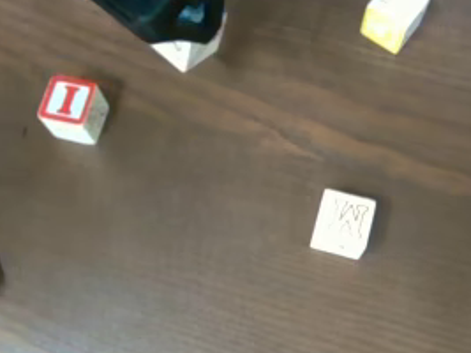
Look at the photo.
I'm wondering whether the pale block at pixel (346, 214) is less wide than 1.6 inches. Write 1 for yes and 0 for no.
1
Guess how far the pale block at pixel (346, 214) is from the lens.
That's 0.33 meters.
